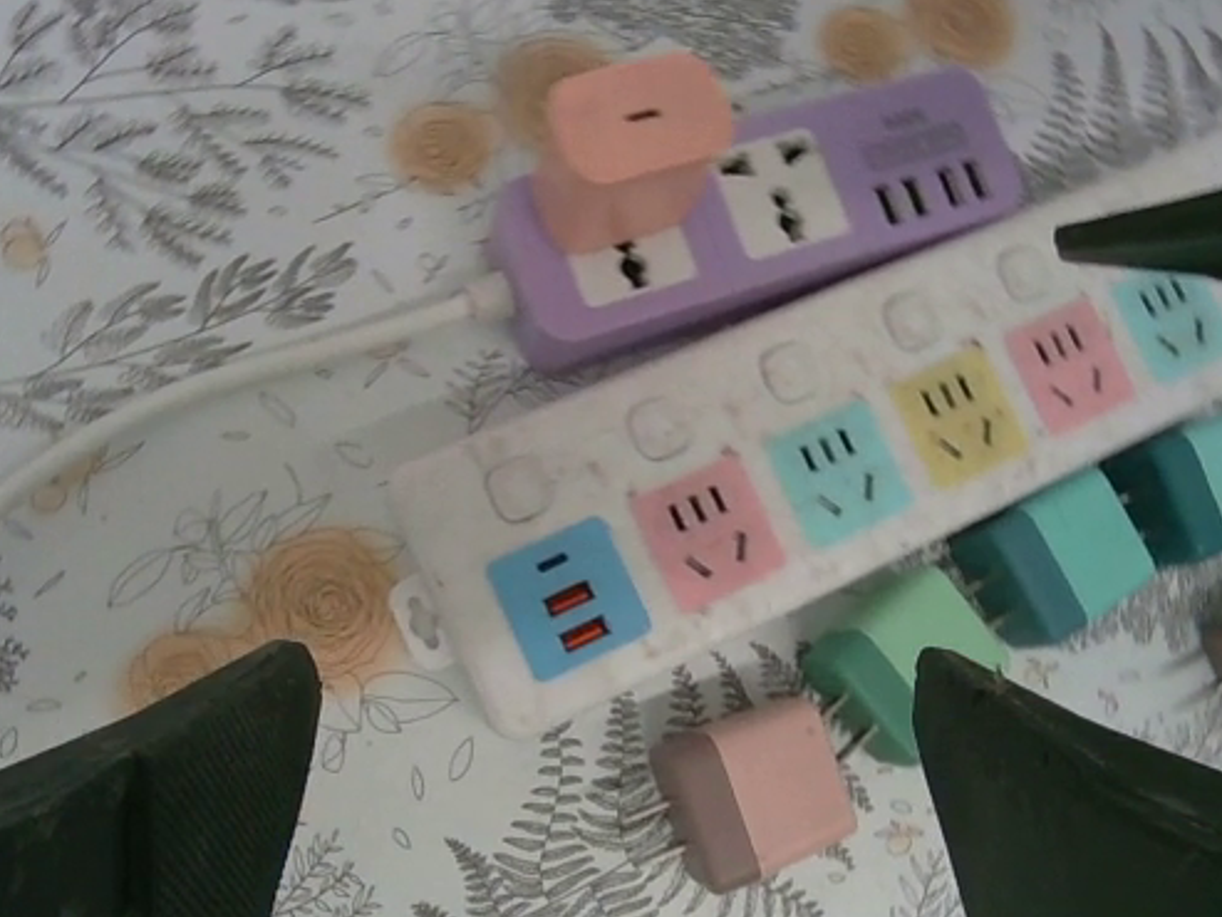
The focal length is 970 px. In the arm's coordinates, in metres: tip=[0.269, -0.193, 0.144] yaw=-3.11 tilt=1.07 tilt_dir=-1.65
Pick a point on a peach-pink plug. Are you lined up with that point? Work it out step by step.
Peach-pink plug: pixel (638, 115)
Going straight down, the gripper lands at: (536, 688)
Offset right in the picture ~ 0.017 m
Offset up in the picture ~ 0.132 m
Picture right, in the arm's axes = (cos(yaw), sin(yaw)) = (cos(-3.11), sin(-3.11)) = (-1.000, -0.032)
Picture up, in the arm's axes = (-sin(yaw), cos(yaw)) = (0.032, -1.000)
Move = offset right * picture right + offset up * picture up = 0.017 * (-1.000, -0.032) + 0.132 * (0.032, -1.000) = (-0.013, -0.133) m
Goal = tip + move = (0.269, -0.193) + (-0.013, -0.133) = (0.256, -0.326) m
Distance to move = sqrt((-0.013)**2 + (-0.133)**2) = 0.134 m
Lined up (within 0.02 m)? 0.134 >= 0.02, so no
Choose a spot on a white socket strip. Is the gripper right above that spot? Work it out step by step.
White socket strip: pixel (861, 464)
Going straight down, the gripper lands at: (536, 688)
Offset right in the picture ~ 0.091 m
Offset up in the picture ~ 0.062 m
Picture right, in the arm's axes = (cos(yaw), sin(yaw)) = (cos(-3.11), sin(-3.11)) = (-1.000, -0.032)
Picture up, in the arm's axes = (-sin(yaw), cos(yaw)) = (0.032, -1.000)
Move = offset right * picture right + offset up * picture up = 0.091 * (-1.000, -0.032) + 0.062 * (0.032, -1.000) = (-0.089, -0.065) m
Goal = tip + move = (0.269, -0.193) + (-0.089, -0.065) = (0.180, -0.258) m
Distance to move = sqrt((-0.089)**2 + (-0.065)**2) = 0.110 m
Lined up (within 0.02 m)? 0.110 >= 0.02, so no
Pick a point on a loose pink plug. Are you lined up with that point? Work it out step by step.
Loose pink plug: pixel (757, 786)
Going straight down, the gripper lands at: (536, 688)
Offset right in the picture ~ 0.060 m
Offset up in the picture ~ -0.026 m
Picture right, in the arm's axes = (cos(yaw), sin(yaw)) = (cos(-3.11), sin(-3.11)) = (-1.000, -0.032)
Picture up, in the arm's axes = (-sin(yaw), cos(yaw)) = (0.032, -1.000)
Move = offset right * picture right + offset up * picture up = 0.060 * (-1.000, -0.032) + (-0.026) * (0.032, -1.000) = (-0.061, 0.024) m
Goal = tip + move = (0.269, -0.193) + (-0.061, 0.024) = (0.208, -0.169) m
Distance to move = sqrt((-0.061)**2 + 0.024**2) = 0.066 m
Lined up (within 0.02 m)? 0.066 >= 0.02, so no
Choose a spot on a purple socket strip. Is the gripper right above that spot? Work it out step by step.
Purple socket strip: pixel (811, 209)
Going straight down, the gripper lands at: (536, 688)
Offset right in the picture ~ 0.077 m
Offset up in the picture ~ 0.137 m
Picture right, in the arm's axes = (cos(yaw), sin(yaw)) = (cos(-3.11), sin(-3.11)) = (-1.000, -0.032)
Picture up, in the arm's axes = (-sin(yaw), cos(yaw)) = (0.032, -1.000)
Move = offset right * picture right + offset up * picture up = 0.077 * (-1.000, -0.032) + 0.137 * (0.032, -1.000) = (-0.073, -0.139) m
Goal = tip + move = (0.269, -0.193) + (-0.073, -0.139) = (0.196, -0.332) m
Distance to move = sqrt((-0.073)**2 + (-0.139)**2) = 0.157 m
Lined up (within 0.02 m)? 0.157 >= 0.02, so no
